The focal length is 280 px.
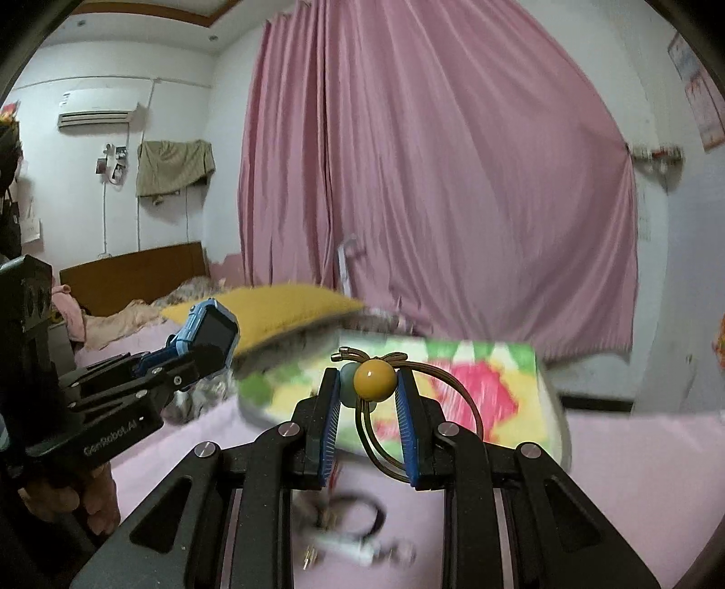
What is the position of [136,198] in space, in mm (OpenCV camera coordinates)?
(-1955, -918, 1653)

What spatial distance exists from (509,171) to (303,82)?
133.1 centimetres

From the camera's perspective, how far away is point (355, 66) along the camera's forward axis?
1.194m

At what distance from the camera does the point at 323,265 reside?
1.624m

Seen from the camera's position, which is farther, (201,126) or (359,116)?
(201,126)

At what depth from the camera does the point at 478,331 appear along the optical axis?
1.295 metres

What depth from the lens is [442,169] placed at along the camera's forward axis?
3.786 ft

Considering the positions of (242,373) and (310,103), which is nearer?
(242,373)

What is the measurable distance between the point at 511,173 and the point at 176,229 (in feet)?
8.622

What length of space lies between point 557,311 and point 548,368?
0.306 metres

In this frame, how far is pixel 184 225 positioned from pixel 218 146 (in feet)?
2.659

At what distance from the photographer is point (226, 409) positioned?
0.307 meters

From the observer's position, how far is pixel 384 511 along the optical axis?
177mm

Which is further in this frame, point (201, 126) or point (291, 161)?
point (201, 126)

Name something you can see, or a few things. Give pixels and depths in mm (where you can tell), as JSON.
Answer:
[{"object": "sheet", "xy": [358, 530], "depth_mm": 159}, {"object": "mustard-yellow round bead", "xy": [374, 378], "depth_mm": 109}, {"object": "pink bedsheet", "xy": [635, 476]}]

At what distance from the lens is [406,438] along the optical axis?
8.2cm

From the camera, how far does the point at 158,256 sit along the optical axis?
190.4 cm

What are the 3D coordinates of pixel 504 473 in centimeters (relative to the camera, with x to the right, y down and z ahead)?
(3.9, 4.7, 6.1)
